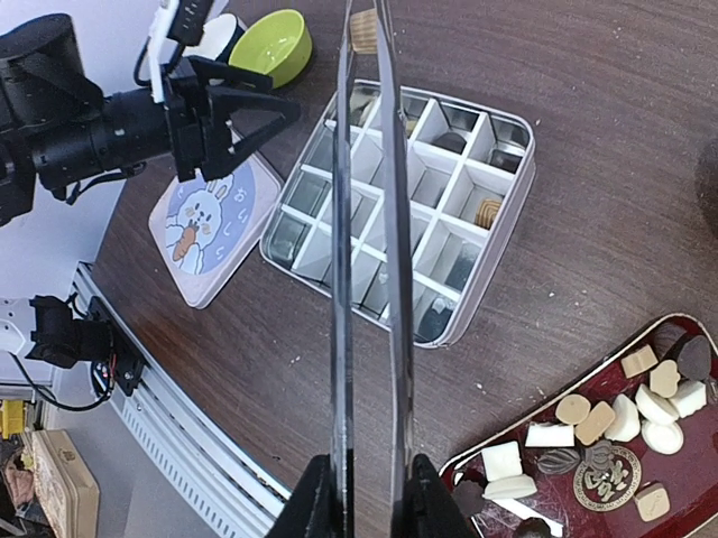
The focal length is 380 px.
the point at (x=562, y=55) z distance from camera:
29.5 cm
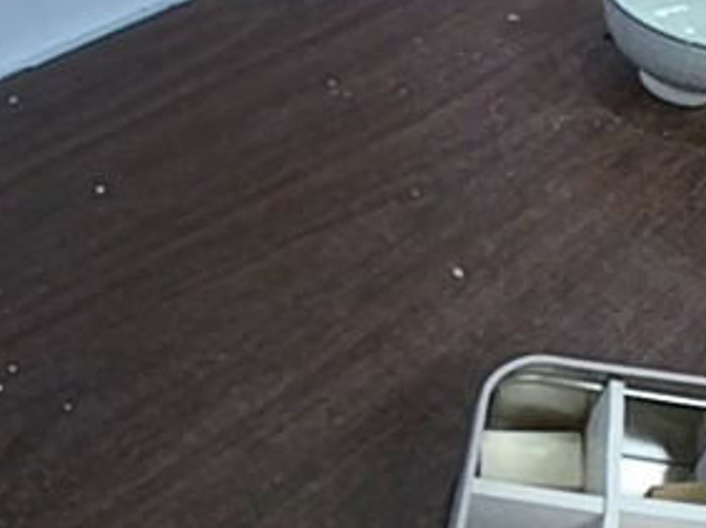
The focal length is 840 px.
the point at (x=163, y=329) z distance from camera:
34.3 cm
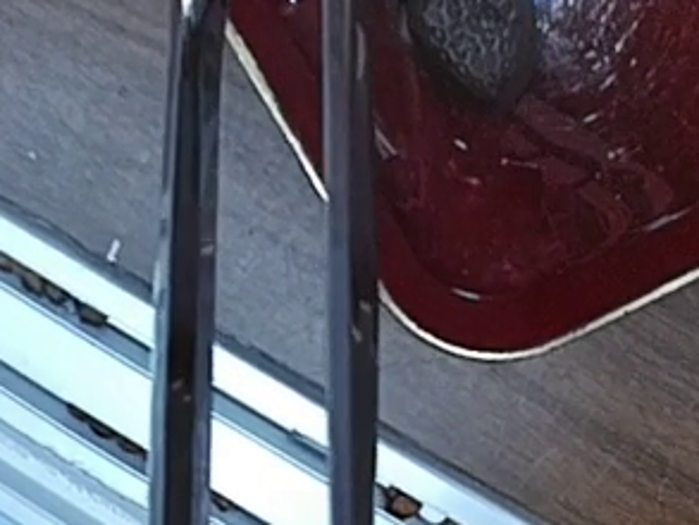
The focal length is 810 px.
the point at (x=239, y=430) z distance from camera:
21.1 cm
